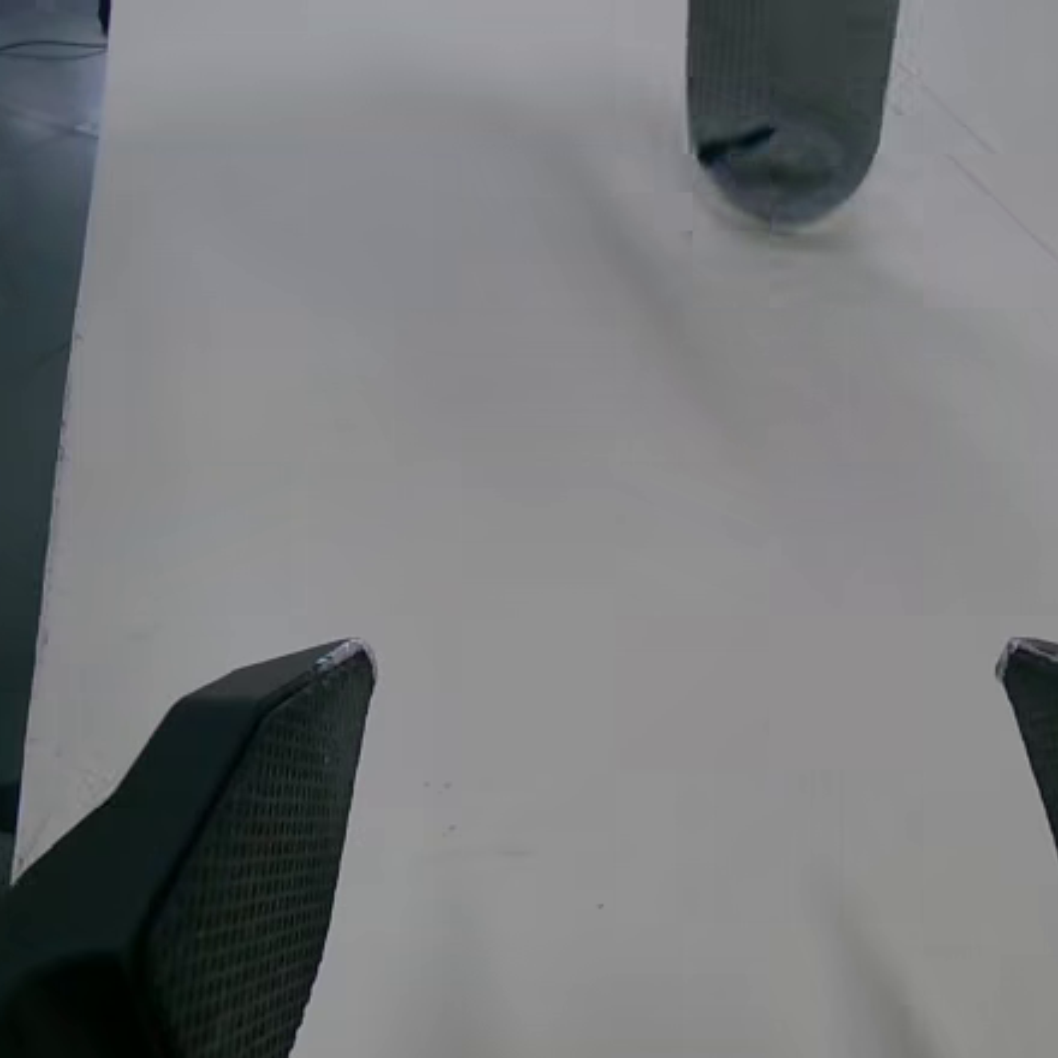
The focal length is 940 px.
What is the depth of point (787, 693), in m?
0.23
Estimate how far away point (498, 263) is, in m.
0.34
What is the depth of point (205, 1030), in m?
0.06
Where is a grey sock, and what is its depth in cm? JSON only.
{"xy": [789, 73], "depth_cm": 30.6}
